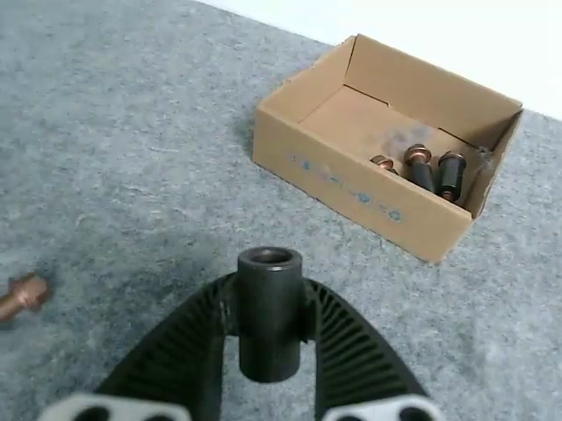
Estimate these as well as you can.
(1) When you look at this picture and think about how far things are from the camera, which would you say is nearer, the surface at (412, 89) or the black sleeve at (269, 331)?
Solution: black sleeve at (269, 331)
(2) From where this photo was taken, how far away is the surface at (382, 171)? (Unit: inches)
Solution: 9.5
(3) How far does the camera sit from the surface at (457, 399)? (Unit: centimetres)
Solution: 20.4
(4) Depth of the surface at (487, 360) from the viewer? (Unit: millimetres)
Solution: 220
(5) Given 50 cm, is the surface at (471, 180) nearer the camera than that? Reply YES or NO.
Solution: YES
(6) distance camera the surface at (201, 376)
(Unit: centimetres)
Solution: 8.4
